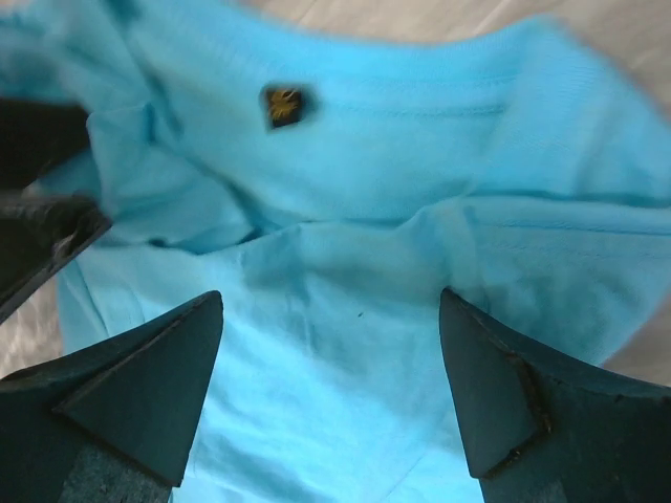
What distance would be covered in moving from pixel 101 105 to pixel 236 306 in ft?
0.349

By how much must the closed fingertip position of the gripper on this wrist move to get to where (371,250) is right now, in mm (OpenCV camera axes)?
(16, -18, 4)

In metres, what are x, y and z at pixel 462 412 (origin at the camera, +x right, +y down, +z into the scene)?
(0.034, 0.047, 0.117)

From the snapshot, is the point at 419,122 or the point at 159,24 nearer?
the point at 419,122

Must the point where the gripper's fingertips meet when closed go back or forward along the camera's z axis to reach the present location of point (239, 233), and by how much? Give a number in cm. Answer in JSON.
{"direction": "forward", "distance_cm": 2.2}

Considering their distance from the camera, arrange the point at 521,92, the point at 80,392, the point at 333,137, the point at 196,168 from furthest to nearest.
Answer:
the point at 196,168, the point at 333,137, the point at 521,92, the point at 80,392

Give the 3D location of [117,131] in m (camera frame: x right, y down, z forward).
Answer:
(-0.098, -0.051, 0.177)

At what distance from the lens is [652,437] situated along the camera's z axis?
1.94 inches

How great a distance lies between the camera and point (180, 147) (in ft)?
0.569

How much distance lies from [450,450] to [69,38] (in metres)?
0.236

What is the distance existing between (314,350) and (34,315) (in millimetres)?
221

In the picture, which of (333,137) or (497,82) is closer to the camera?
(497,82)

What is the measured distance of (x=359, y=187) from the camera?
14.9cm

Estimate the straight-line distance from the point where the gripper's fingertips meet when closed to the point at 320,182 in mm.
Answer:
44

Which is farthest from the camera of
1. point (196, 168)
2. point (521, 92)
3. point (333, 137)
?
point (196, 168)

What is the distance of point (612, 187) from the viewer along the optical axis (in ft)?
0.388

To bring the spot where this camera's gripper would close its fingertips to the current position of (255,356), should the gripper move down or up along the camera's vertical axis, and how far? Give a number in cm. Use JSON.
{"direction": "down", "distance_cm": 3.0}

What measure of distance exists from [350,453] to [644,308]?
129mm

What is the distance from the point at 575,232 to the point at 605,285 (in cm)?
1.9

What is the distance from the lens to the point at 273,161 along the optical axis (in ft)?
0.524

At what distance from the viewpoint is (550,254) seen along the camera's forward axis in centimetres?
13.0

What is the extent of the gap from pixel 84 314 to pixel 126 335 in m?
0.160

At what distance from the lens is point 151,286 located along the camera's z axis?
19.2 cm

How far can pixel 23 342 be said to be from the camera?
290 mm

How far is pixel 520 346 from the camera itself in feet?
0.302

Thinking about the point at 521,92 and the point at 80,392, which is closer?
the point at 80,392

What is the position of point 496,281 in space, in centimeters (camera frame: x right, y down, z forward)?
(5.0, 1.1, 13.6)
